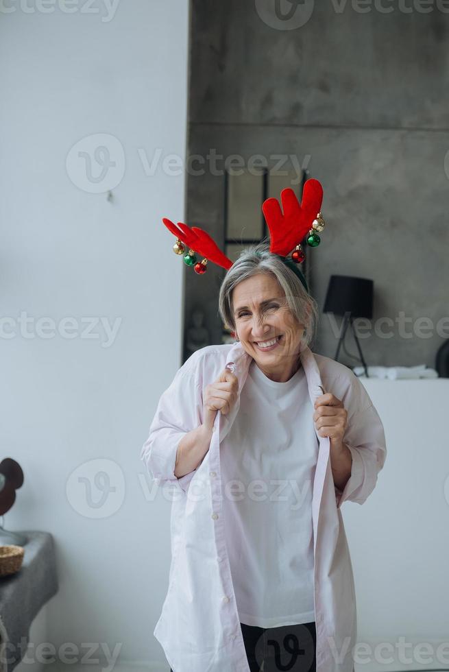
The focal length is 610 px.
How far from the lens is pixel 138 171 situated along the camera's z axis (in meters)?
3.01

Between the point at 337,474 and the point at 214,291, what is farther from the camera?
the point at 214,291

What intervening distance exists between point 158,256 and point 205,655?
1.91 metres

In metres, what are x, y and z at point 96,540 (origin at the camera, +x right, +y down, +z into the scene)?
(-0.63, 1.01, 3.02)

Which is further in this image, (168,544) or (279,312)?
(168,544)

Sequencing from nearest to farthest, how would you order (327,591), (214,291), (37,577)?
(327,591) → (37,577) → (214,291)

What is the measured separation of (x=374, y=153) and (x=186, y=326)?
5.73 ft

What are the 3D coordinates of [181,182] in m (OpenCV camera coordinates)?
(-0.21, -0.76, 3.02)

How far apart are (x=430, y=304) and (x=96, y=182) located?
2435mm

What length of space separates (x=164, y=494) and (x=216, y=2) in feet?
10.7

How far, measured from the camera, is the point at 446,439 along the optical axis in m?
3.35

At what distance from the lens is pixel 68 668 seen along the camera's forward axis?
299cm

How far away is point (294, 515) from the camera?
161 cm

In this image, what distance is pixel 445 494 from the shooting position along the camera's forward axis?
3.33 m

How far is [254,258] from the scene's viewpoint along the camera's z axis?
1.71m

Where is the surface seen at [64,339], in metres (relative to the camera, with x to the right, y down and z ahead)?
(-0.79, 0.02, 3.00)

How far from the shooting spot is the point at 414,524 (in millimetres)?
3320

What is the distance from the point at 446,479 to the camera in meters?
3.32

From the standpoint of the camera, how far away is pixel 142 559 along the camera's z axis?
3.03m

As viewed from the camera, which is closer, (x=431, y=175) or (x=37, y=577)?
(x=37, y=577)

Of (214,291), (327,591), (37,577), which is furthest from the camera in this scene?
(214,291)

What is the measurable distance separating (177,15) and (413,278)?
227 cm

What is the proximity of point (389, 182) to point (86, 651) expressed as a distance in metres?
3.39
